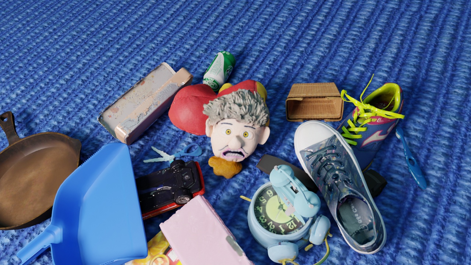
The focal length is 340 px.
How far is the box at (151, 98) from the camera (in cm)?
76.1
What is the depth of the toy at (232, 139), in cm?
63.0
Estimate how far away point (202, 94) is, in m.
0.667
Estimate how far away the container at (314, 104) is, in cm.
70.3
